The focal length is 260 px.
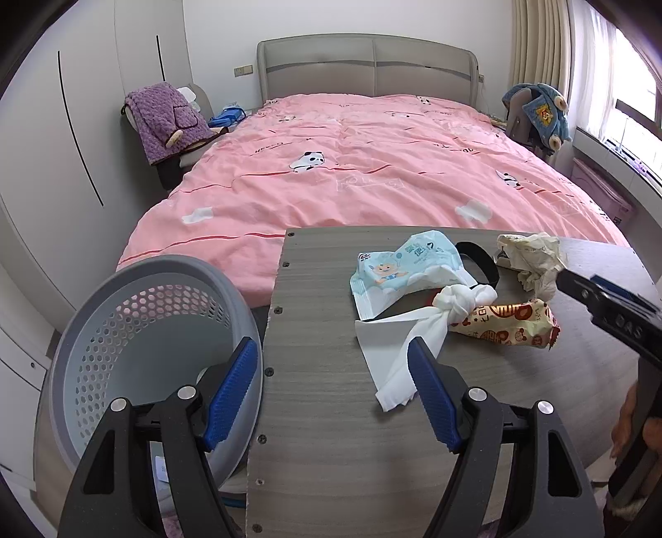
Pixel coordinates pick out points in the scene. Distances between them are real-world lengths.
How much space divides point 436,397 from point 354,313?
0.142 meters

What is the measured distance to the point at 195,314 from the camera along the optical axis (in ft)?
0.948

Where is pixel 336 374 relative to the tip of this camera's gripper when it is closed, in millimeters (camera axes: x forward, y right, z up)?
(53, 4, -34)

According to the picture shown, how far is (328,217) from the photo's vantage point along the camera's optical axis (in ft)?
1.476

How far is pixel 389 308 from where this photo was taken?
0.219 m

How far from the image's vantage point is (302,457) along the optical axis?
0.468 ft

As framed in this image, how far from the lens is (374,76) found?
1.543 metres

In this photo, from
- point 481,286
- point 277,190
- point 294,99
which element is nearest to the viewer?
point 481,286

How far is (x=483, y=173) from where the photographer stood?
554mm

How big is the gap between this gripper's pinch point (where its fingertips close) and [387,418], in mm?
78

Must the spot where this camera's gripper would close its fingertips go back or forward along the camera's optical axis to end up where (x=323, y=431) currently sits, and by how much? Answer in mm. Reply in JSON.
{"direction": "forward", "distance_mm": 25}

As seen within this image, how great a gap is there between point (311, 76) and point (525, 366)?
2.209 m

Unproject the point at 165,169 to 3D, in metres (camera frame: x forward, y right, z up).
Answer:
(1.054, -0.896, 0.604)

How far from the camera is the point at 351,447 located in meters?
0.146

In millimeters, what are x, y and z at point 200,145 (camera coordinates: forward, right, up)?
(1144, -741, 769)

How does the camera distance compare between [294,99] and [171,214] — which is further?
[294,99]

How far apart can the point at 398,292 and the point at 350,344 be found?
57 mm

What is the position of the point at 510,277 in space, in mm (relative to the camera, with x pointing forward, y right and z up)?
(236, 201, 5)

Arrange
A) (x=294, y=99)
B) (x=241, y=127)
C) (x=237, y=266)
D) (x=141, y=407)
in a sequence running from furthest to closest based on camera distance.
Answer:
1. (x=294, y=99)
2. (x=241, y=127)
3. (x=237, y=266)
4. (x=141, y=407)

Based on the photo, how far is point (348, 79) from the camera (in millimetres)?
1561

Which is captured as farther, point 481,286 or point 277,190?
point 277,190

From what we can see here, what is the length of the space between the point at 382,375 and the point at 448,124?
1.329m

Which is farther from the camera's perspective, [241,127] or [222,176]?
[241,127]

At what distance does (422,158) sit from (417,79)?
168.8cm

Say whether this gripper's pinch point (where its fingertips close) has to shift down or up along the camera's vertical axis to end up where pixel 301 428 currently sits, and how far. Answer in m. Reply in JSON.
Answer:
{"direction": "down", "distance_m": 0.067}

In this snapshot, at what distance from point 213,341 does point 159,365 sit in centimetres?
10.8

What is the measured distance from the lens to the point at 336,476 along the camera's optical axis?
0.133m
